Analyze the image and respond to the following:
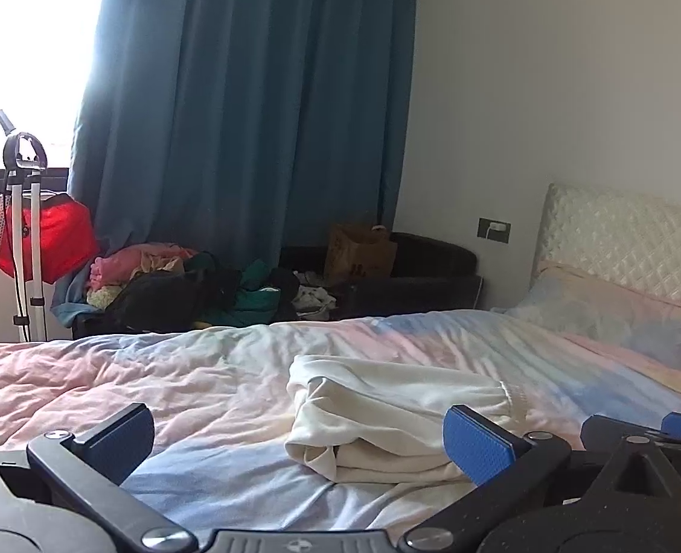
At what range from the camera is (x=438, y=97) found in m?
2.093

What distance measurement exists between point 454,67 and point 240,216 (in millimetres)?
1259

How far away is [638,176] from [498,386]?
3.646 ft

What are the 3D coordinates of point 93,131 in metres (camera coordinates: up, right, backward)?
(0.576, -0.934, -1.480)

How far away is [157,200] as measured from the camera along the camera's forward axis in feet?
5.500

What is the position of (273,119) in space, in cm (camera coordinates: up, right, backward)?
(70.4, -28.7, -190.3)

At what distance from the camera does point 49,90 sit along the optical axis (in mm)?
1480

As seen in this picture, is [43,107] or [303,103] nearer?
[43,107]

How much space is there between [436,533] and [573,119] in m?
1.798

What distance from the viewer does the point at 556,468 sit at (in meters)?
0.084

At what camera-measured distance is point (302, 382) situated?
659 mm

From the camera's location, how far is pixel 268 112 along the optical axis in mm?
1885

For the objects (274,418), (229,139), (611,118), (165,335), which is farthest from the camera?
(229,139)

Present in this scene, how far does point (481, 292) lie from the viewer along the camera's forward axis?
1.920 m

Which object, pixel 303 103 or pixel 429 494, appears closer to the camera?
pixel 429 494

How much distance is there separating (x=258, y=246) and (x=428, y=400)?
1461 millimetres

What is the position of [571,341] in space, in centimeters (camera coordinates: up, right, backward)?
(-17.0, 63.7, -111.2)

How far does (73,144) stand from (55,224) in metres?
0.409

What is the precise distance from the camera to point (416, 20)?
7.061 ft

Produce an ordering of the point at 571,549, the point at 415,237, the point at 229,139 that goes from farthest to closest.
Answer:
the point at 415,237 → the point at 229,139 → the point at 571,549

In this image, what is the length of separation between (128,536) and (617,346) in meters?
1.292

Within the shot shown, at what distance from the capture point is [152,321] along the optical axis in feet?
4.073

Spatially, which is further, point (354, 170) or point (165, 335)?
point (354, 170)
